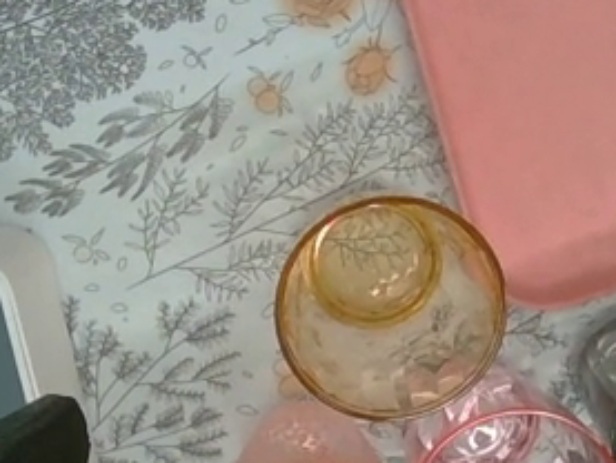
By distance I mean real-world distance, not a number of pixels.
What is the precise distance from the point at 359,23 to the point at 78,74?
122mm

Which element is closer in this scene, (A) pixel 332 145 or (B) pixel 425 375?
(B) pixel 425 375

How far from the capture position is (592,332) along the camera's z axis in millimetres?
404

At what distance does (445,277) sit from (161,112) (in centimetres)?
14.3

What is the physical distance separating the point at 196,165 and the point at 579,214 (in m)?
0.173

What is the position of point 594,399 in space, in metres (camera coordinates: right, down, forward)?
(0.124, 0.072, 0.366)

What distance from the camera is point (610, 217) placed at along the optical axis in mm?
393

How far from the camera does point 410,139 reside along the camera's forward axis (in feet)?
1.275

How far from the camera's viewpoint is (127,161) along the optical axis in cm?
39.0

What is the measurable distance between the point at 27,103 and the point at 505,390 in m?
0.235

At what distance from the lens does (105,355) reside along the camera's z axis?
40.5 cm

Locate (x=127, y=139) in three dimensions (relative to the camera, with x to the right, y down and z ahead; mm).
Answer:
(-78, -39, 388)

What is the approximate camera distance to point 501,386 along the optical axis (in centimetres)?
34.7

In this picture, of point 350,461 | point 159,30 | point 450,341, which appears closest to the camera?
point 350,461

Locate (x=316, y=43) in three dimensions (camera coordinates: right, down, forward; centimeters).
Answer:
(0.4, -8.0, 38.1)

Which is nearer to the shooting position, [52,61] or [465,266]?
[465,266]

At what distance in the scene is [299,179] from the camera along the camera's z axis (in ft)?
1.285

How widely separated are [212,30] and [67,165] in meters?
0.086

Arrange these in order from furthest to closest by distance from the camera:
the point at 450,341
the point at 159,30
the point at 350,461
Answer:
the point at 159,30 > the point at 450,341 > the point at 350,461

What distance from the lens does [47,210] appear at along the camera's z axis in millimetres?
393

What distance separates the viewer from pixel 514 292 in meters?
0.395

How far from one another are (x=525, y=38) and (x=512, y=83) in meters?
0.019
